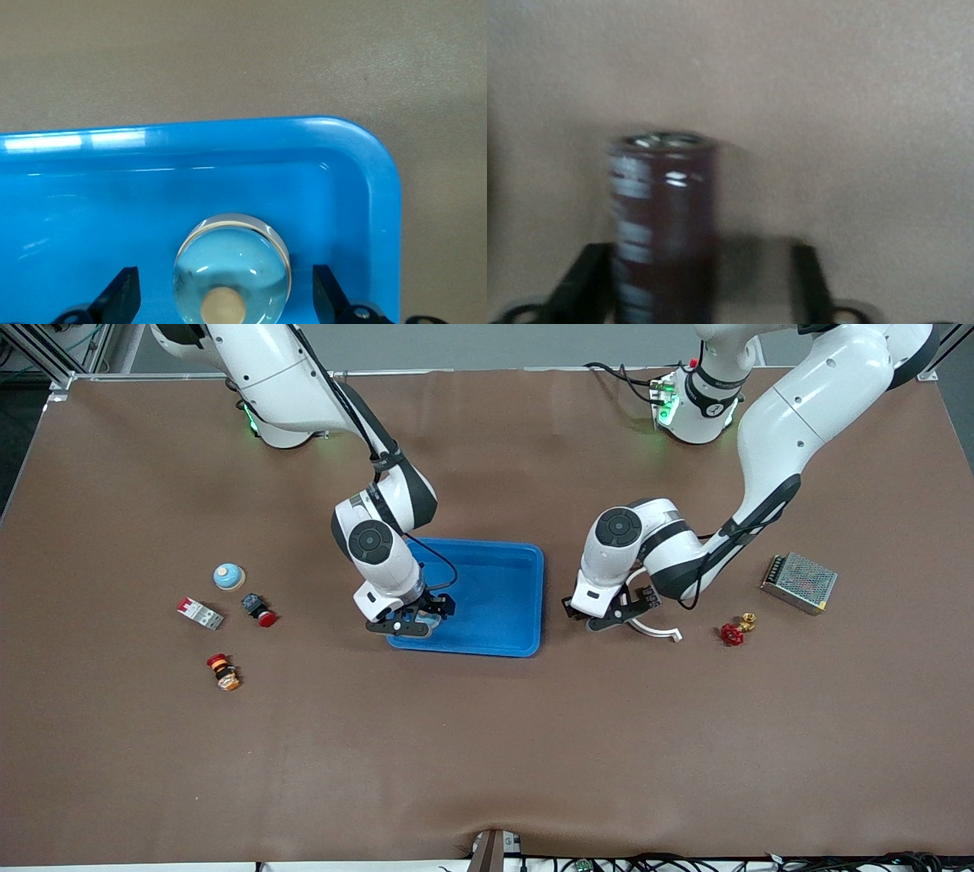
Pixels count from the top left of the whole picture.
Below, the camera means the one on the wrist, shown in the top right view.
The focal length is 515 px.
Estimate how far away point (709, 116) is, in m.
0.152
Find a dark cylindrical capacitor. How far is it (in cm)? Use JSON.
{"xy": [662, 255], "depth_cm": 13.0}
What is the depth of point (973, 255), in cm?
15.4
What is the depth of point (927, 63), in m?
0.150
